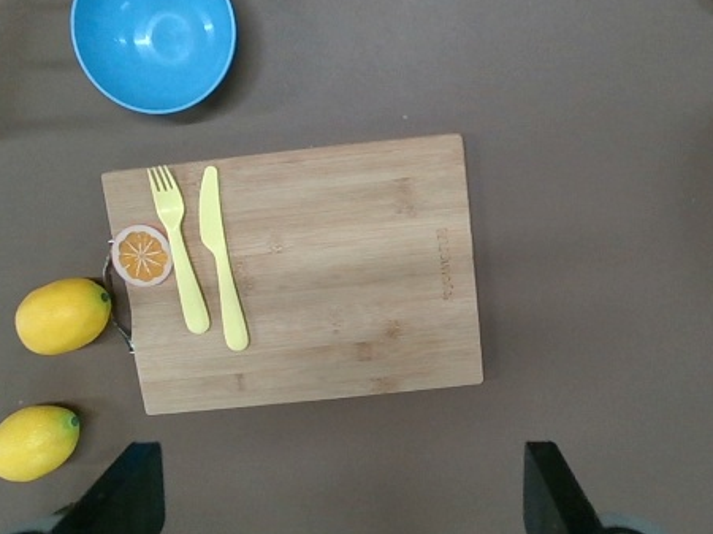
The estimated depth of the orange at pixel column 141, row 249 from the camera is 22.2 in.
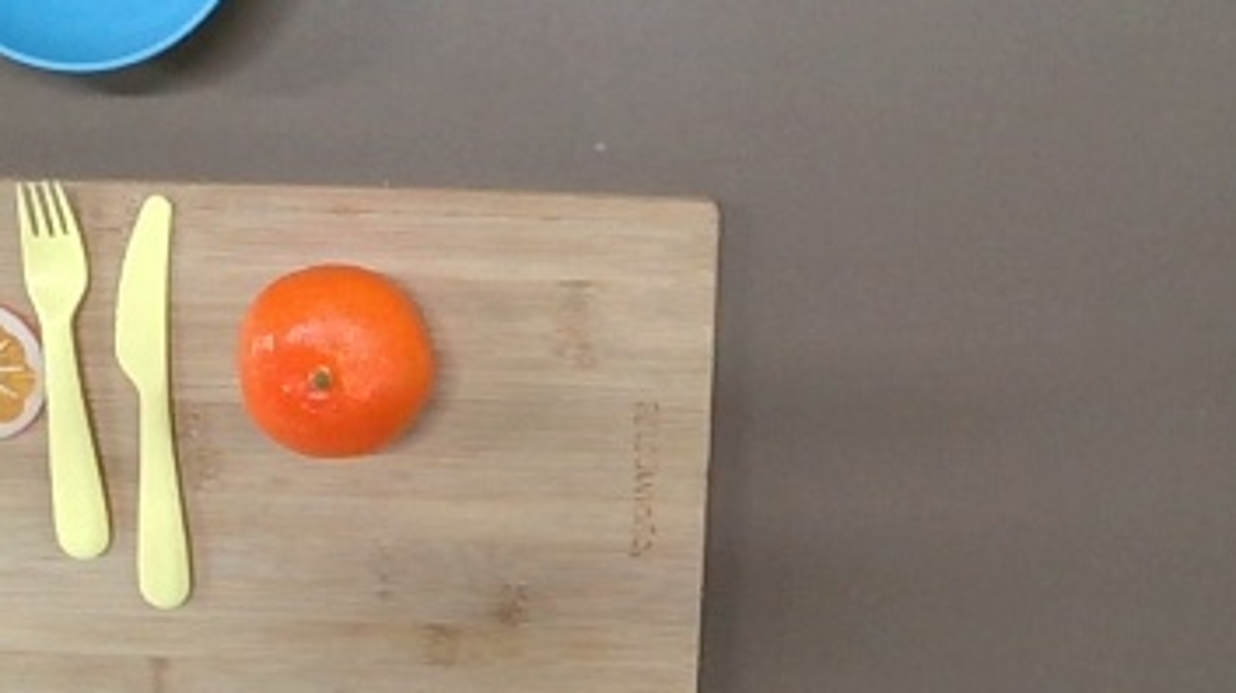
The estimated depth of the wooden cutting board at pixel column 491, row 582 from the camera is 22.9 in.
